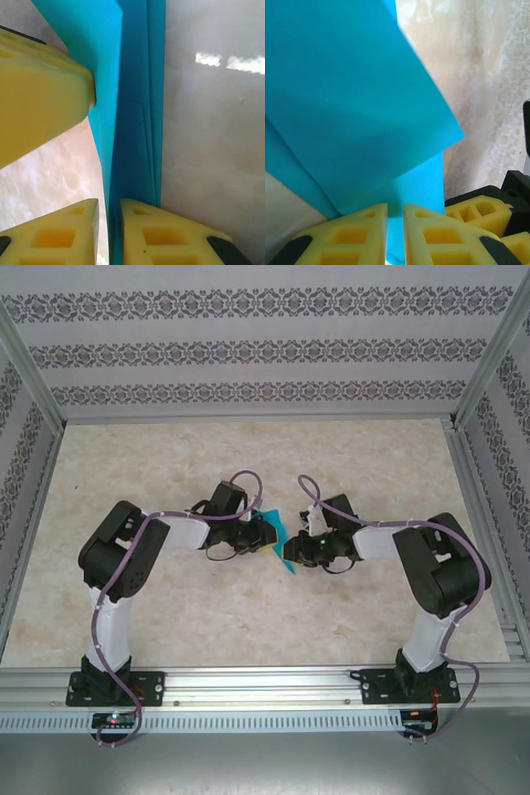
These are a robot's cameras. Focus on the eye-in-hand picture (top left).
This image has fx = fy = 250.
(1) Distance of the folded paper @ (133, 89) from the lens?
Solution: 7.4 cm.
(2) pointing line of jaws within 3 cm of the folded paper @ (133, 89)
Solution: No.
